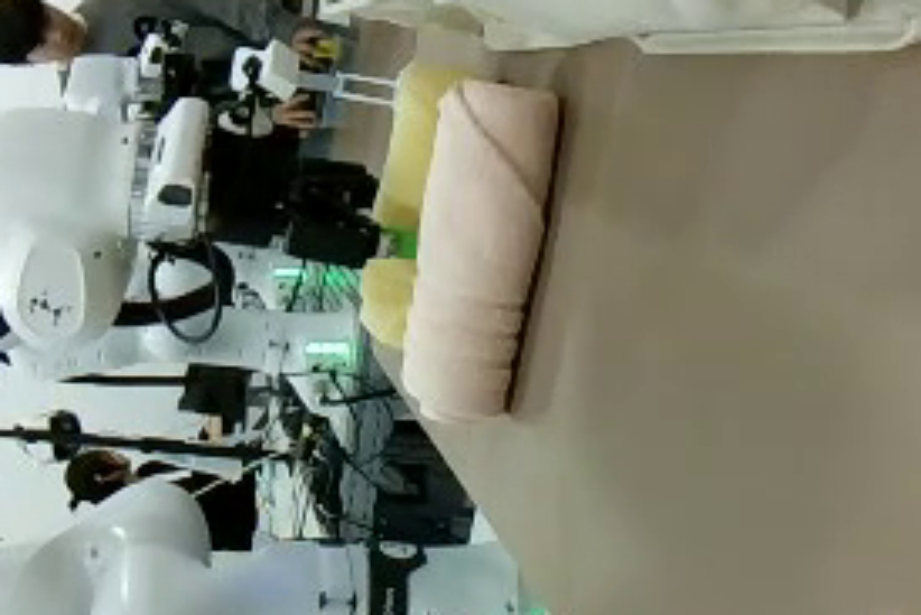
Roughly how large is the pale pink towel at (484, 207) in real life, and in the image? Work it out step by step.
Real size ≈ 21.1 cm
Endpoints: (453, 418), (503, 85)
Size in pixels = √((503 - 453)² + (418 - 85)²) = 337 px
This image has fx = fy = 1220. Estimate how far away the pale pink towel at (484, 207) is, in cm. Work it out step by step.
Distance from the camera = focal length × real size / size in pixels = 1220 × 21.1 / 337 = 76.4 cm
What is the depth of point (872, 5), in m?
0.395
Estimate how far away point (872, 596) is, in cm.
39.0
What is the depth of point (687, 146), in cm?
56.9
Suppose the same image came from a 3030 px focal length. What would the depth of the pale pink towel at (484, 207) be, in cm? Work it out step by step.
Distance from the camera = focal length × real size / size in pixels = 3030 × 21.1 / 337 = 189.7 cm
